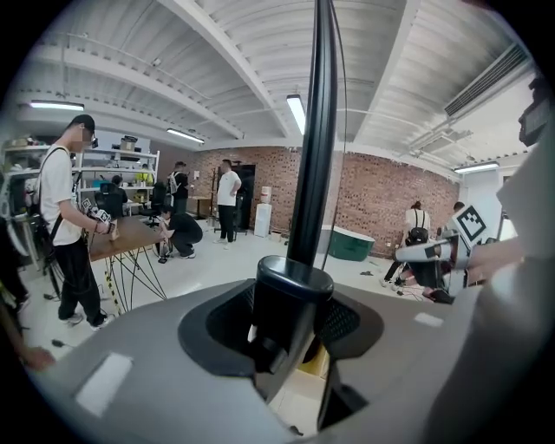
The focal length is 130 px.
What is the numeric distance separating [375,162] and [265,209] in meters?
2.803

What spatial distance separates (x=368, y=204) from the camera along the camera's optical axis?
2.630m

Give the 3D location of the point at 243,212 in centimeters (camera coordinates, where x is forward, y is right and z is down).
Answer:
(337.1, -91.9, -20.3)

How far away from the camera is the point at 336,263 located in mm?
2335

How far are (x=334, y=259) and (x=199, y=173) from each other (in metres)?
4.949

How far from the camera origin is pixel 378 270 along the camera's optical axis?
2.063 meters

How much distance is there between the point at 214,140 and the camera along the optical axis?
3.719m

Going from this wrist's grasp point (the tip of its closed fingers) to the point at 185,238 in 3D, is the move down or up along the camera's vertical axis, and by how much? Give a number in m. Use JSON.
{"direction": "down", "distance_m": 0.218}

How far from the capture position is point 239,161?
279.9 centimetres

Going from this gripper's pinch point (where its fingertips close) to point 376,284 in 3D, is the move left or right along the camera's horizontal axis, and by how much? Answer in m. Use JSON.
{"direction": "right", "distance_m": 1.577}

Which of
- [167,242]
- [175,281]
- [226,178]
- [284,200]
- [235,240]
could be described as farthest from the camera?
[284,200]

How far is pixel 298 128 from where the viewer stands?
2.808 meters

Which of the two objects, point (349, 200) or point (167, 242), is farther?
point (349, 200)

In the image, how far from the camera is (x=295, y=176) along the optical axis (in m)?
3.082

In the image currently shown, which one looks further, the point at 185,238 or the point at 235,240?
the point at 235,240

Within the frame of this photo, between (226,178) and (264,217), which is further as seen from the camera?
(264,217)

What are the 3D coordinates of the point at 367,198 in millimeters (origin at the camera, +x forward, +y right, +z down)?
(2624, 2030, -492)

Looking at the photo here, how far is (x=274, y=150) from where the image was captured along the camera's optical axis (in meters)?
3.144

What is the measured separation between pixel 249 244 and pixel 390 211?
10.807 ft

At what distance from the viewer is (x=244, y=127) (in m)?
2.977

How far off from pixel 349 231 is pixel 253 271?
225.9 cm

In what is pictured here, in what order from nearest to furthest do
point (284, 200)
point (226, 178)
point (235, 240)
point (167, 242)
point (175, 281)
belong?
point (175, 281), point (167, 242), point (226, 178), point (235, 240), point (284, 200)

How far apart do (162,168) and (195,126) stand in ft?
6.023

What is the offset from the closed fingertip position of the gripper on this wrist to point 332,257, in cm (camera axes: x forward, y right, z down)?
(245.7, 113.3, 73.3)

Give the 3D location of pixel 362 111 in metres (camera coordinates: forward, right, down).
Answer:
(1.398, 1.240, -1.605)

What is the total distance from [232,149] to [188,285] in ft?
12.121

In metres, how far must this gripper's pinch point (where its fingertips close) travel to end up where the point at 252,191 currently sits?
2.630
